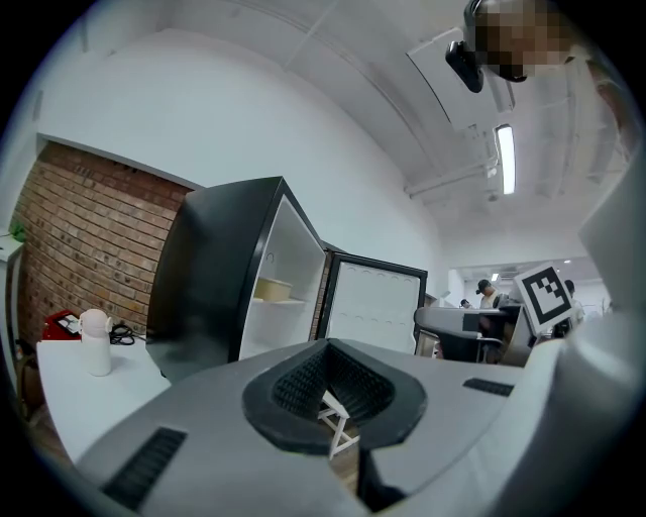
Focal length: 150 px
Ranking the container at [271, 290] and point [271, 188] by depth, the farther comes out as the container at [271, 290].
